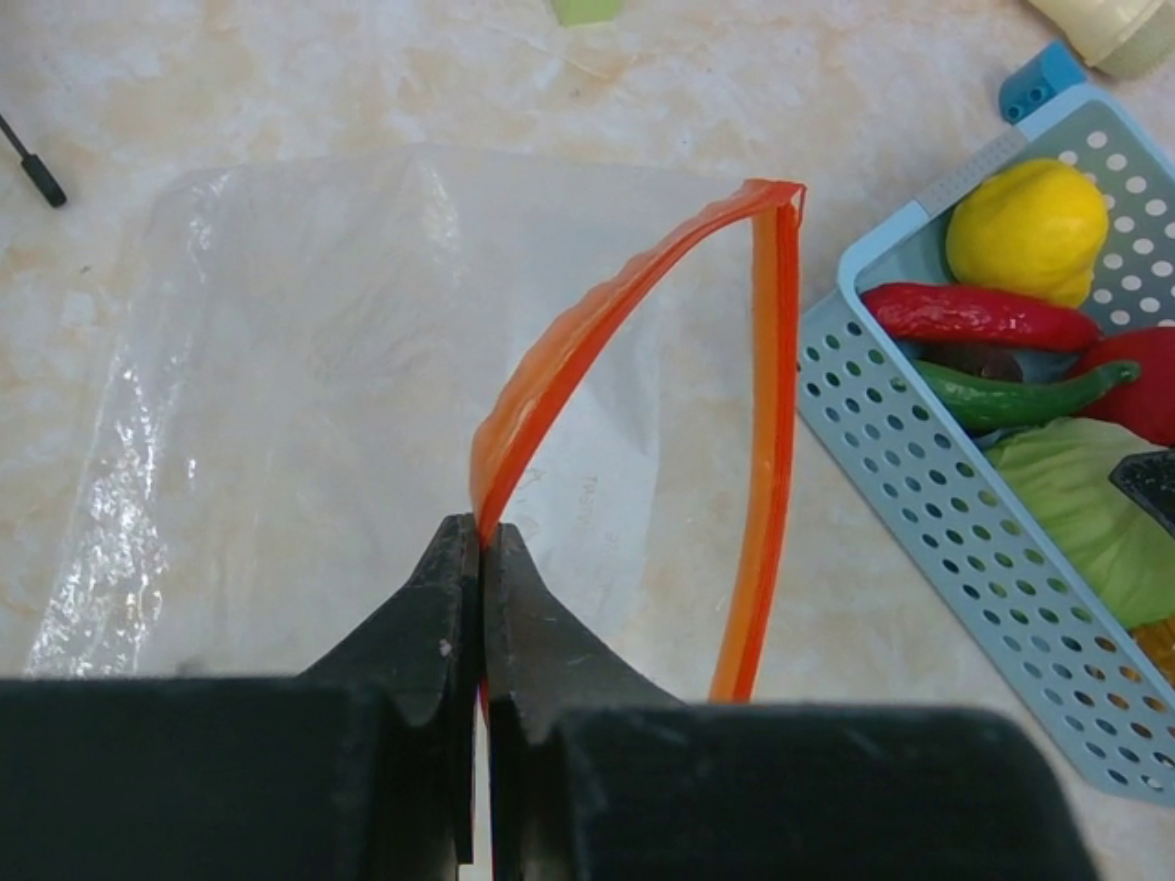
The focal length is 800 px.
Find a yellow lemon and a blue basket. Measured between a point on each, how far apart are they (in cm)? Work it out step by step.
Yellow lemon: pixel (1030, 221), depth ≈ 38.3 cm
Blue basket: pixel (1117, 720), depth ≈ 33.7 cm
Difference across the image ≈ 22.8 cm
Depth difference = 38.3 − 33.7 = 4.6 cm
Distance = √(difference across the image² + depth difference²) = √(22.8² + 4.6²) = 23.3 cm
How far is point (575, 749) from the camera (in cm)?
3.3
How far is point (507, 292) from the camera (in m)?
0.39
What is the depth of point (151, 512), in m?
0.33
